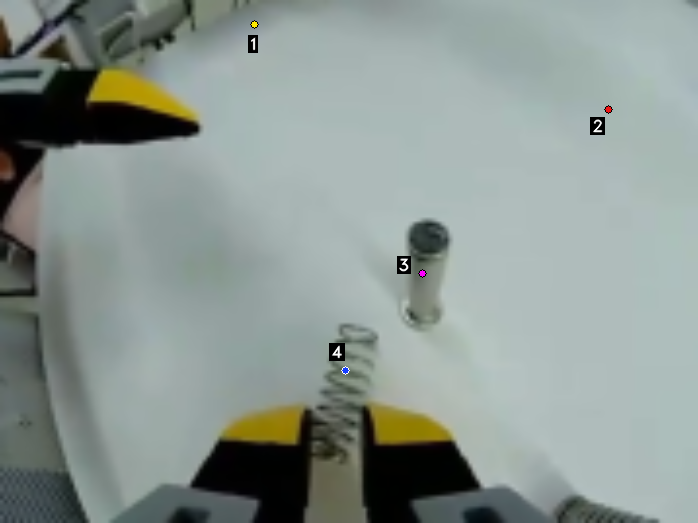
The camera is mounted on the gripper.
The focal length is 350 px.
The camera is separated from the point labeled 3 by 98 mm.
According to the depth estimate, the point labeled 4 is 133 mm from the camera.
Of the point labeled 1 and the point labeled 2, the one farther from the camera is the point labeled 1.
